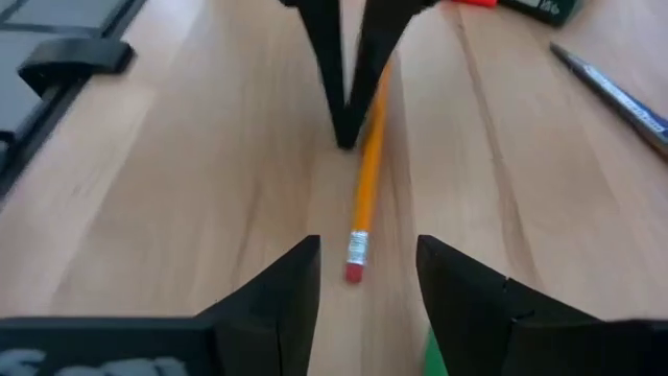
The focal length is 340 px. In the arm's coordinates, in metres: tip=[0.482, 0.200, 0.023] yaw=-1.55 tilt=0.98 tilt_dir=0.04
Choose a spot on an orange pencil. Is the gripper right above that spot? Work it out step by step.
Orange pencil: at (367, 184)
Spot straight below the gripper: (364, 278)
Gap right in the picture ~ 0.004 m
Gap up in the picture ~ 0.042 m
Picture right, in the arm's axes = (cos(yaw), sin(yaw)) = (cos(-1.55), sin(-1.55)) = (0.021, -1.000)
Picture up, in the arm's axes = (-sin(yaw), cos(yaw)) = (1.000, 0.021)
Move = gap right * picture right + gap up * picture up = 0.004 * (0.021, -1.000) + 0.042 * (1.000, 0.021) = (0.042, -0.003) m
Goal = tip + move = (0.482, 0.200) + (0.042, -0.003) = (0.524, 0.197) m
Length of the move = sqrt(0.042**2 + (-0.003)**2) = 0.042 m
Lined up (within 0.02 m)? 0.042 >= 0.02, so no
